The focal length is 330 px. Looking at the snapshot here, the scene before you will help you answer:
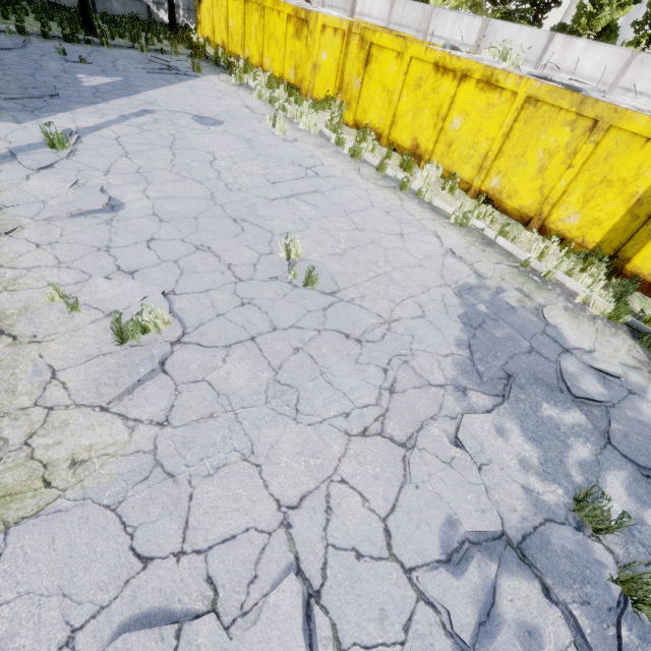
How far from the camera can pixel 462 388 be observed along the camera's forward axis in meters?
3.98

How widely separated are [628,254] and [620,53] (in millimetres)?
9397

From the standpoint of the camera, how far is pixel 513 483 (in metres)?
3.22

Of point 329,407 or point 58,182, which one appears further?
point 58,182

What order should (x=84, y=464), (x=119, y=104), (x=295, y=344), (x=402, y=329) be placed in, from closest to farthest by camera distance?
(x=84, y=464) < (x=295, y=344) < (x=402, y=329) < (x=119, y=104)

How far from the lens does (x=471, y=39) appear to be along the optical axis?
1394 centimetres

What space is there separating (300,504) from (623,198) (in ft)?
26.7

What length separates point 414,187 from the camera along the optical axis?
27.5 ft

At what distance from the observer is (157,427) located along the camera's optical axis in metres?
2.95

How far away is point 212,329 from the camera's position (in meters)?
3.88

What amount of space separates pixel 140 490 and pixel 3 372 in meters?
1.79

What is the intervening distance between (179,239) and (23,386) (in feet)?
9.19

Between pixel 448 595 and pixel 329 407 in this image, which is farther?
pixel 329 407

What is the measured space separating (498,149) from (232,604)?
9.66m

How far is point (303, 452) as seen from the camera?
9.99ft

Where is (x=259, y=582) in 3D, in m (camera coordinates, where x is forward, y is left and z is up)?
(2.32, 0.47, -1.83)

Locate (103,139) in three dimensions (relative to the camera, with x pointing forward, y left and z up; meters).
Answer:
(6.97, 4.76, 3.97)

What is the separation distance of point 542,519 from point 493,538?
60 cm

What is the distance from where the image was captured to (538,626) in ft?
8.00

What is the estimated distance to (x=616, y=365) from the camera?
4.72 metres

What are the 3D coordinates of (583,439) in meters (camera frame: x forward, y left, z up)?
(3.69, -2.93, -1.30)

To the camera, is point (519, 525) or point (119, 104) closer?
point (519, 525)

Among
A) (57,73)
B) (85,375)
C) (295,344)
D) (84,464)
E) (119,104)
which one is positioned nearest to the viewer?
(84,464)
